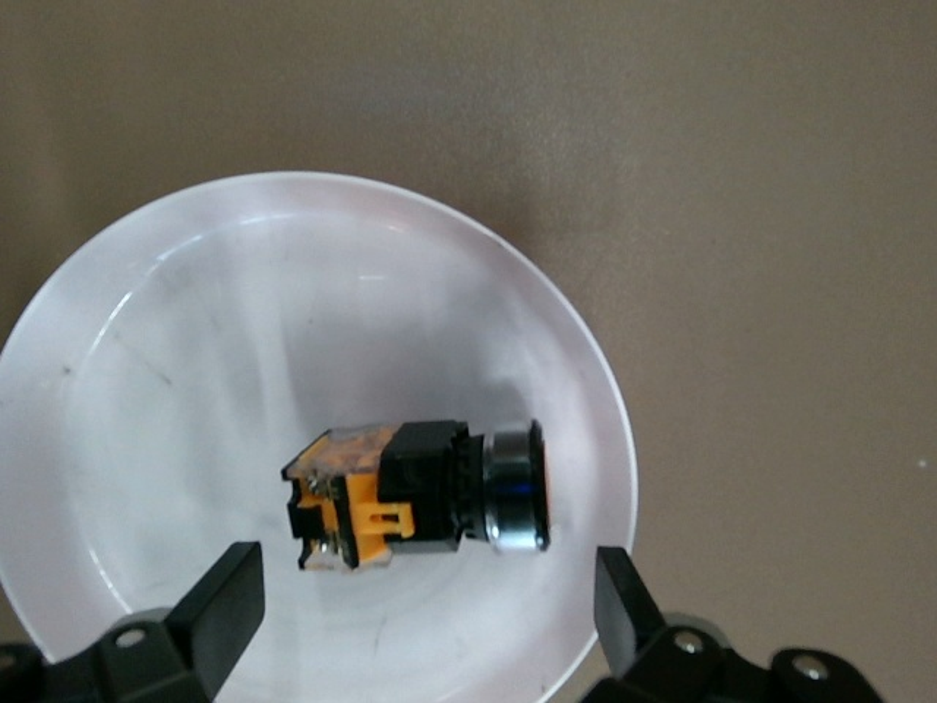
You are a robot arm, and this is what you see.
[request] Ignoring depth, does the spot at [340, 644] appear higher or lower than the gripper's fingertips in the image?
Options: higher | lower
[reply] lower
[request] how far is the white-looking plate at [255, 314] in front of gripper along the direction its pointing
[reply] 1.1 cm
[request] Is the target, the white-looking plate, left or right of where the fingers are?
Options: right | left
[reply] left
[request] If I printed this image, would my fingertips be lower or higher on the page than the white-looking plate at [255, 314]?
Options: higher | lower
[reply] lower
